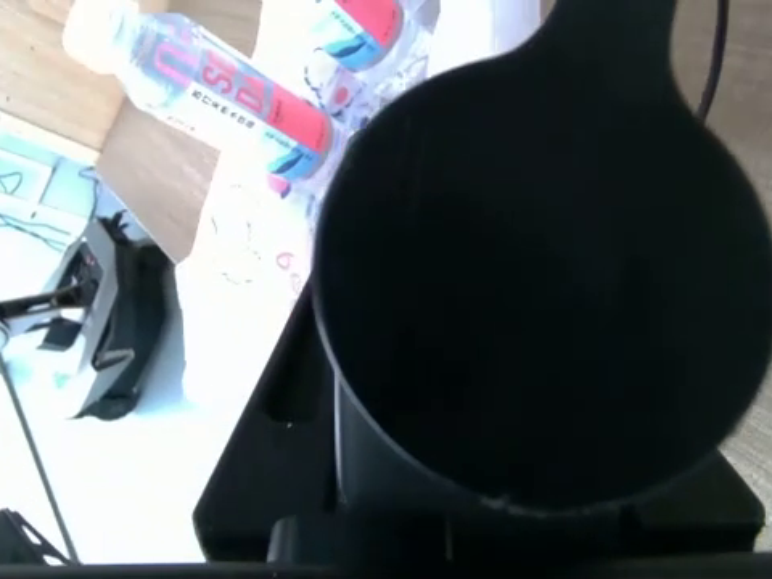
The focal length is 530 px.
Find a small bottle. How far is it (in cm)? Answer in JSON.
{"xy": [193, 82], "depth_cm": 27.8}
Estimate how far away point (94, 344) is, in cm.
160.1
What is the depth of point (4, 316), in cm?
160.9
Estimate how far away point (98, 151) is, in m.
0.686
